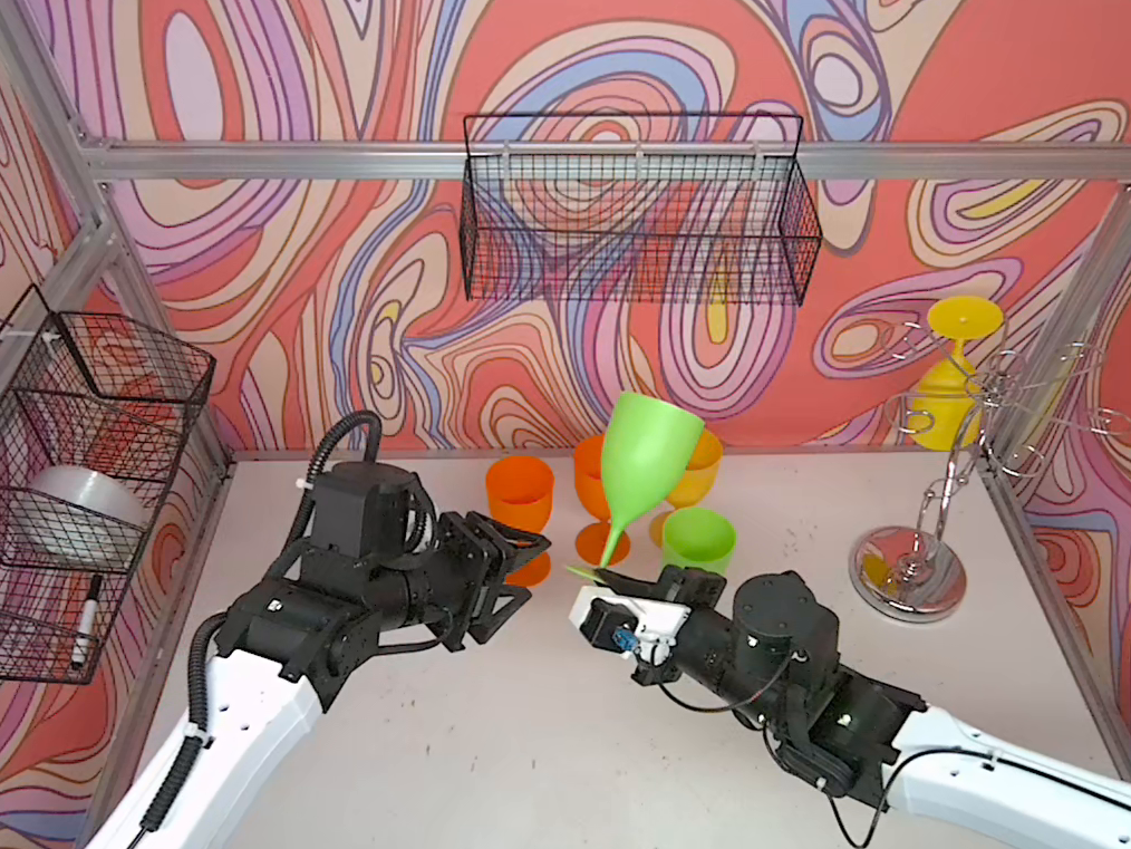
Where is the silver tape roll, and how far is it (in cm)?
(68, 514), 71.0 cm
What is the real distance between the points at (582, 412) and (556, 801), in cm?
58.5
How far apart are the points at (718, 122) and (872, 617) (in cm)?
63.1
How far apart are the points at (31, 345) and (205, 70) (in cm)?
34.2
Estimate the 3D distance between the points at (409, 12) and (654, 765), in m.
0.842
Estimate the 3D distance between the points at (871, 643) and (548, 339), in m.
0.591
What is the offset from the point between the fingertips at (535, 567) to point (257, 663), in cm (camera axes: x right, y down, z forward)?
-15.8, 4.8, -23.9
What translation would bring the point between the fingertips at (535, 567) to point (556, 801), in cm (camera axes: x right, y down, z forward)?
1.5, 26.3, 15.9
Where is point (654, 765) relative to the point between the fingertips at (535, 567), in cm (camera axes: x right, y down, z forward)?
12.5, 23.2, 18.8
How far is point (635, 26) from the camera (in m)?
0.857
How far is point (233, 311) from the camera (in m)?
1.083
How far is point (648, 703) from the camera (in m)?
0.990
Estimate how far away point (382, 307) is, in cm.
109.3
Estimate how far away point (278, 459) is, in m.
1.268
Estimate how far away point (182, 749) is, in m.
0.454
